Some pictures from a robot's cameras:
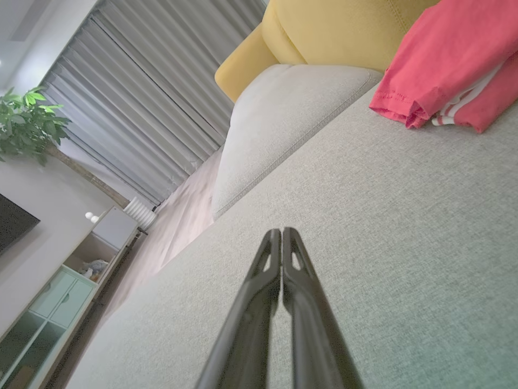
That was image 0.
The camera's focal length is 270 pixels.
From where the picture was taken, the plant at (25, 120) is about 2.79 m away.
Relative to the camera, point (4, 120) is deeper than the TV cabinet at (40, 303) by 0.90 m.
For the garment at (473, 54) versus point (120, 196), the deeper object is point (120, 196).
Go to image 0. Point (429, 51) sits 0.23 m from the camera.
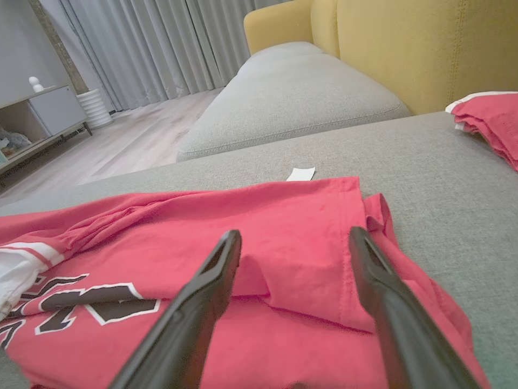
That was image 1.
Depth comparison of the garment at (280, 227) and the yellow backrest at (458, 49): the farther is the yellow backrest.
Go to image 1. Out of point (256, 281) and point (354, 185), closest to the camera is point (256, 281).
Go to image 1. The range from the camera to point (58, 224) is 0.26 m.
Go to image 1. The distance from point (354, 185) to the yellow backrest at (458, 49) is 0.45 m.
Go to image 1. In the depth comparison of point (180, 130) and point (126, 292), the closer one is point (126, 292).
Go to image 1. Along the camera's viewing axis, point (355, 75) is 0.78 m out.
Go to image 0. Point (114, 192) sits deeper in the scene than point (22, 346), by 1.67 m.
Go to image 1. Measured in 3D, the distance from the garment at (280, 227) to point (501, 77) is 0.54 m.
